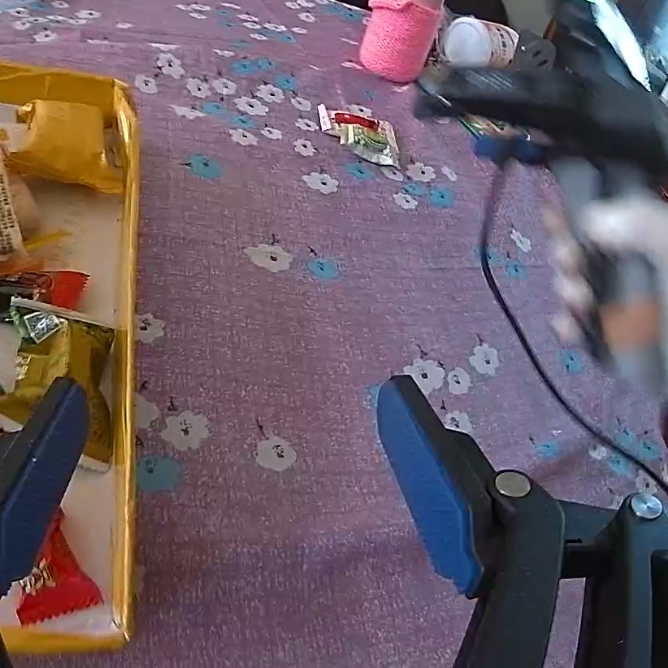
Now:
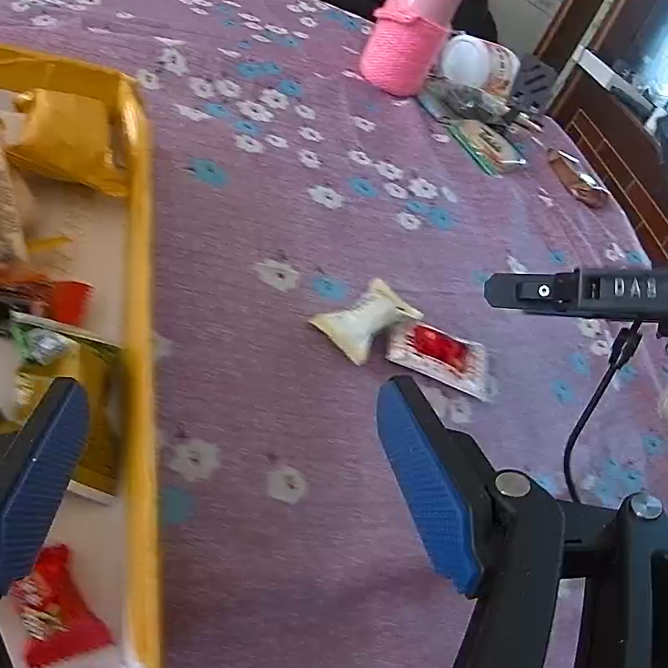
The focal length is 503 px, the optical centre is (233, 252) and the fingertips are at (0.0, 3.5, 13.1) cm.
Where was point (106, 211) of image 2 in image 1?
[104, 207]
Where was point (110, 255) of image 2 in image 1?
[106, 247]
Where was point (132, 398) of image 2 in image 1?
[122, 377]
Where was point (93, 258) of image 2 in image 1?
[90, 250]
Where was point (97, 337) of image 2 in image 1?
[91, 319]
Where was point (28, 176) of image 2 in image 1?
[30, 180]
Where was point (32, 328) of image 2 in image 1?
[30, 312]
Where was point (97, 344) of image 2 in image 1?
[91, 325]
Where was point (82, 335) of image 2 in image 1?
[77, 317]
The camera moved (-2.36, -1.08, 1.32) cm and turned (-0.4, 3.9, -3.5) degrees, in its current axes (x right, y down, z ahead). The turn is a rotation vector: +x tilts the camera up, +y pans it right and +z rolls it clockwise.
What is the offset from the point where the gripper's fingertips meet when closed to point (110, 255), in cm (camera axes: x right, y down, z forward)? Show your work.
In image 1: (106, 247)
Lens distortion: small
Without the rotation = (106, 247) rotated by (0.4, -3.9, 3.5) degrees = (70, 234)
Parallax in x = 70 - 110 = -40 px
Pixels from centre = 70 - 233 = -163 px
Depth = (focal length * move right - pixels from centre * move ahead) / parallax = (503 * (-2.36) - (-163) * 1.32) / (-40) = (-1187.08 - (-215.16)) / (-40) = -971.92 / (-40) = 24.3 cm
Right of the camera = (x - centre x) * depth / focal length = (110 - 233) * 24.3 / 503 = -5.9 cm
Down from the camera = (y - centre y) * depth / focal length = (255 - 252) * 24.3 / 503 = 0.1 cm
From the fingertips = (right, down, depth) - fingertips = (-5.9, 0.1, 24.3) - (0.0, 3.5, 13.1) = (-5.9, -3.4, 11.2) cm
If I closed now, would that point be between the fingertips? no
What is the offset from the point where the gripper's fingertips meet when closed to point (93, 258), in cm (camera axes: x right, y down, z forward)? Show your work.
In image 1: (90, 250)
Lens distortion: small
Without the rotation = (90, 250) rotated by (0.4, -3.9, 3.5) degrees = (53, 236)
Parallax in x = 53 - 93 = -40 px
Pixels from centre = 53 - 233 = -180 px
Depth = (focal length * move right - pixels from centre * move ahead) / parallax = (503 * (-2.36) - (-180) * 1.32) / (-40) = (-1187.08 - (-237.6)) / (-40) = -949.48 / (-40) = 23.7 cm
Right of the camera: about -6.8 cm
Down from the camera: about 0.3 cm
From the fingertips = (right, down, depth) - fingertips = (-6.8, 0.3, 23.7) - (0.0, 3.5, 13.1) = (-6.8, -3.2, 10.6) cm
If I closed now, would that point be between the fingertips? no
